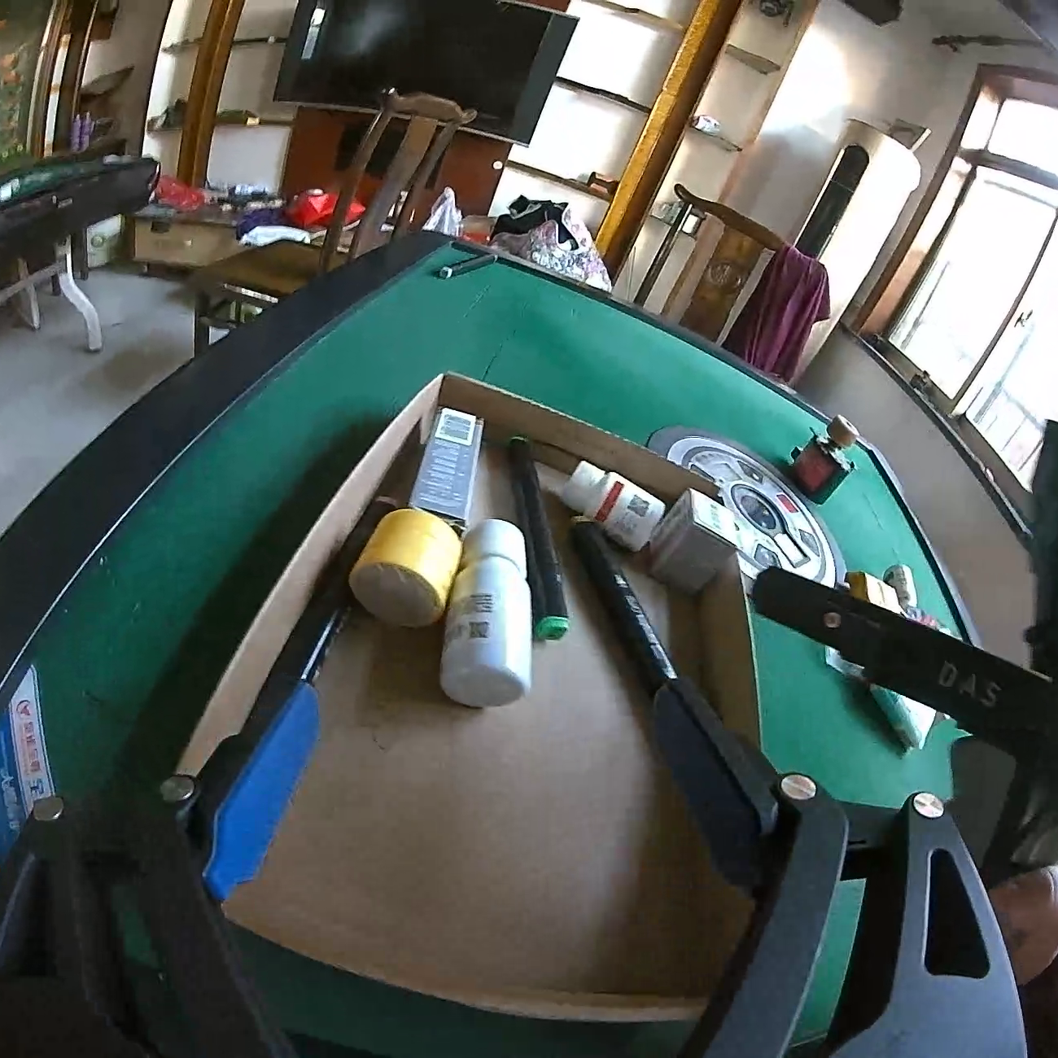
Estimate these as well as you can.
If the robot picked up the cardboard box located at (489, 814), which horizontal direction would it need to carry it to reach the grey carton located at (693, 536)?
Right

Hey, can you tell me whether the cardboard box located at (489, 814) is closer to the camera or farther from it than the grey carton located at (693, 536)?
Closer

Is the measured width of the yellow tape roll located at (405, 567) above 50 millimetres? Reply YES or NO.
NO

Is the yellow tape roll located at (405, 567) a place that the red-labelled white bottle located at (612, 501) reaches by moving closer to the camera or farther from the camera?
Closer

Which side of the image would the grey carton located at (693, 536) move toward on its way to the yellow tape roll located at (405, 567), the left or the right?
Left

